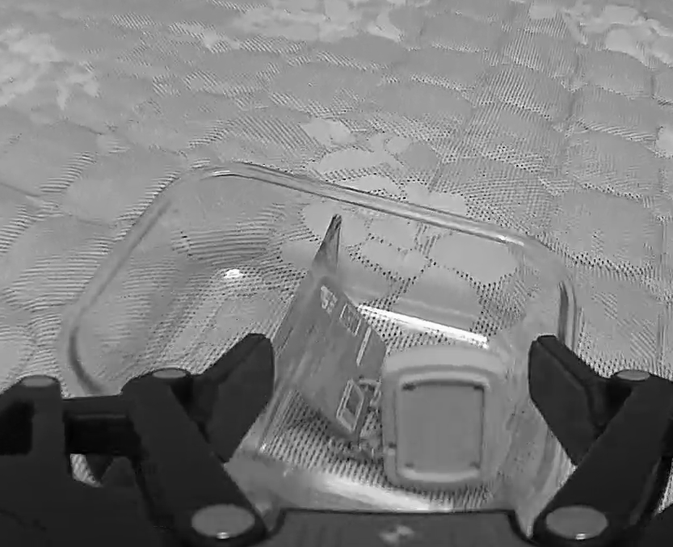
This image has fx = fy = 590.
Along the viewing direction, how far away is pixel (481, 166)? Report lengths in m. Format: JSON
{"result_m": 0.377}
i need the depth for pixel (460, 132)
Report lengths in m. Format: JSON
{"result_m": 0.400}
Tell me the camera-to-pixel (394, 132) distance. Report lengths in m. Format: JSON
{"result_m": 0.399}
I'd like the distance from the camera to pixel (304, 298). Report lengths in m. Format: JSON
{"result_m": 0.256}
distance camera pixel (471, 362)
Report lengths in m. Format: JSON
{"result_m": 0.214}
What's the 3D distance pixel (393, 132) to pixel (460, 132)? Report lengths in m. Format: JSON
{"result_m": 0.047}
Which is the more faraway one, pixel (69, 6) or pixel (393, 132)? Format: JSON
{"result": "pixel (69, 6)"}
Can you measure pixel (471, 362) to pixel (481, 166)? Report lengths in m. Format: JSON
{"result_m": 0.198}
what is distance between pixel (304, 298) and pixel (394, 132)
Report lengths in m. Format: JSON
{"result_m": 0.185}
